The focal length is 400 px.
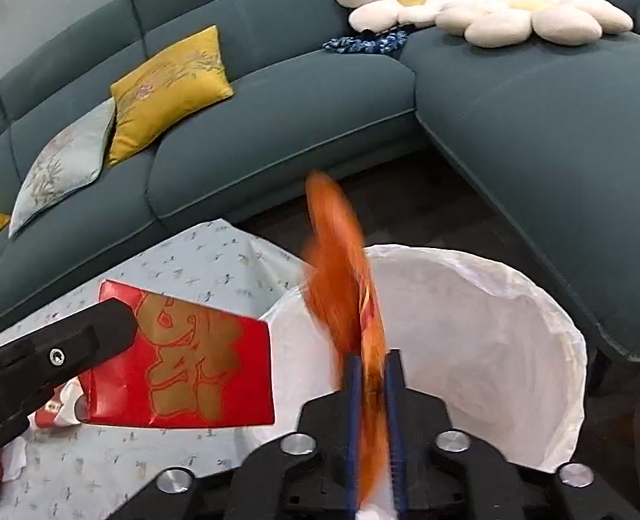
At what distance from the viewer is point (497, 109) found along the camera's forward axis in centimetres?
59.6

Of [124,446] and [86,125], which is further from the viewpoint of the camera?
[86,125]

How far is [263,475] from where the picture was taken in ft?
0.229

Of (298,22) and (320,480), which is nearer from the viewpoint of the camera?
(320,480)

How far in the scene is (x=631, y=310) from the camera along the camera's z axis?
34.9cm

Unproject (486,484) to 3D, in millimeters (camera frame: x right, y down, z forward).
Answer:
(30, 42, 61)

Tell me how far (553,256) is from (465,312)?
0.693ft

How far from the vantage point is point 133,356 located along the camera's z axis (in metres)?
0.134

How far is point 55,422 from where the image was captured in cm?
34.7

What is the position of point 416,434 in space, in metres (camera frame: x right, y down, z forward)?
(0.021, 0.041, 0.084)

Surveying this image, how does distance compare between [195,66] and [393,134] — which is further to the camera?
[195,66]

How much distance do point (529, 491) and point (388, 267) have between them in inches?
11.49

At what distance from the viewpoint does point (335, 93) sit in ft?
2.856

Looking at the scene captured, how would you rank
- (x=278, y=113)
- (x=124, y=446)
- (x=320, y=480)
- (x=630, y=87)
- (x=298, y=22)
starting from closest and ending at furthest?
1. (x=320, y=480)
2. (x=124, y=446)
3. (x=630, y=87)
4. (x=278, y=113)
5. (x=298, y=22)

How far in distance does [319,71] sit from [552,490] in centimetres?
102.7

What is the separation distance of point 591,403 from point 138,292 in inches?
29.43

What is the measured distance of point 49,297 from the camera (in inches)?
37.00

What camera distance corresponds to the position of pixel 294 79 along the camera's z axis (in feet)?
3.105

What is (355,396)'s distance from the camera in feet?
0.330

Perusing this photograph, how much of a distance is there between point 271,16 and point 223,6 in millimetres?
182

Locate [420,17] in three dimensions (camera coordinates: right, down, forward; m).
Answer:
(0.282, -0.738, 1.021)

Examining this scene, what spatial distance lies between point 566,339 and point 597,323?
0.710 ft

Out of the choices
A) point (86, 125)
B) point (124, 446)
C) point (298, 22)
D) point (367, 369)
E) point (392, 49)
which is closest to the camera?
point (367, 369)
